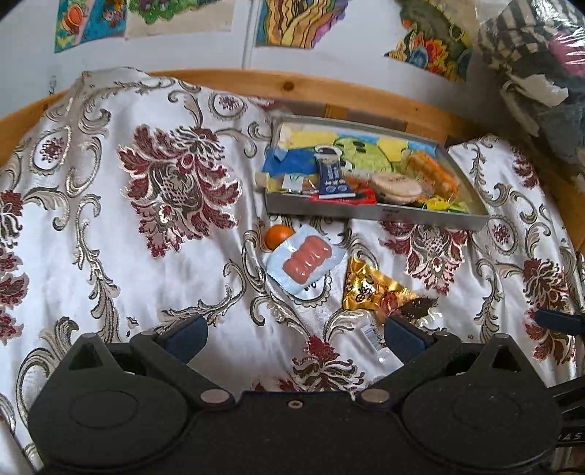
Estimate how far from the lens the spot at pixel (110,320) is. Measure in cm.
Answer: Approximately 20.3 cm.
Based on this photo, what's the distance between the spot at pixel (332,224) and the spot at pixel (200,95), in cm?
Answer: I'd say 28.2 cm.
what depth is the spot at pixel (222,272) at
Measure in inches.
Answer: The depth is 10.7 in.
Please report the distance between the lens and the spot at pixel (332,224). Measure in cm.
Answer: That's 38.2 cm.
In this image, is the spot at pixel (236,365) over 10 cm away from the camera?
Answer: Yes
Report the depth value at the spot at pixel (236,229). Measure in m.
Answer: Roughly 0.313 m.
